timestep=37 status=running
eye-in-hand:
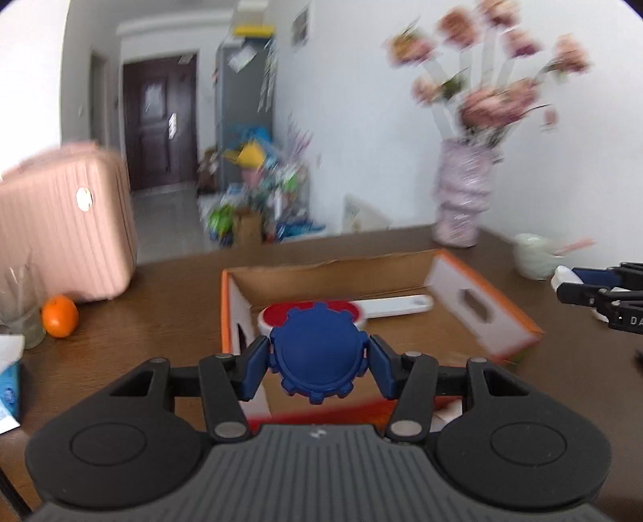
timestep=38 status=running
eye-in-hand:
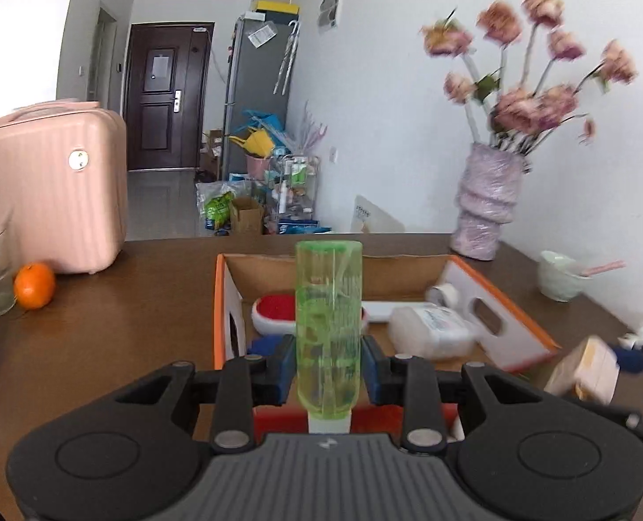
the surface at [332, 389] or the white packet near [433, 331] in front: the surface at [332, 389]
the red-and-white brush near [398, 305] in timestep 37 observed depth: 0.40 m
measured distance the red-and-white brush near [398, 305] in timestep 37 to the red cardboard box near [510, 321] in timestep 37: 0.16 m
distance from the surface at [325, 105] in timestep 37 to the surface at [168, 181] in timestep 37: 3.35 m
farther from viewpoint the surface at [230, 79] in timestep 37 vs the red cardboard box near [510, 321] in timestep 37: the surface at [230, 79] in timestep 37
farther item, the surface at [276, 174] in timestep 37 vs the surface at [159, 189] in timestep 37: the surface at [159, 189] in timestep 37
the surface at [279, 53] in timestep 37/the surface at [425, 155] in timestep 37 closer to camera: the surface at [425, 155] in timestep 37
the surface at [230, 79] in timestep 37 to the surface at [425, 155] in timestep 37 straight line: 2.28 m
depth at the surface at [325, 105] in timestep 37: 1.65 m
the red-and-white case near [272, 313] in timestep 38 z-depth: 0.35 m
